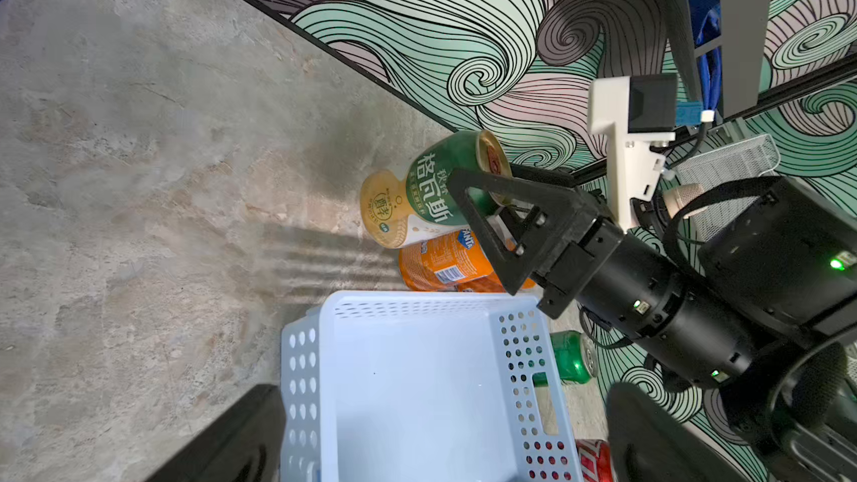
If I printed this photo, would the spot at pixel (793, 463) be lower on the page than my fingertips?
yep
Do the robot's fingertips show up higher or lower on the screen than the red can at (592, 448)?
higher
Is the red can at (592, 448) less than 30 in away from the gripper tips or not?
yep
